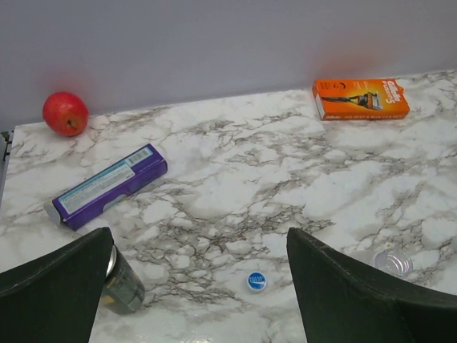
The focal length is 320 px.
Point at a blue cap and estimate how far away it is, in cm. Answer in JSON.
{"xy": [256, 280], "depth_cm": 45.3}
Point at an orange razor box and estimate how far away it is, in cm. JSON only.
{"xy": [365, 99], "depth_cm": 64.6}
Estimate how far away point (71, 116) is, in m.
0.576
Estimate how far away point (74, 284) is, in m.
0.111
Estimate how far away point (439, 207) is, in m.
0.536
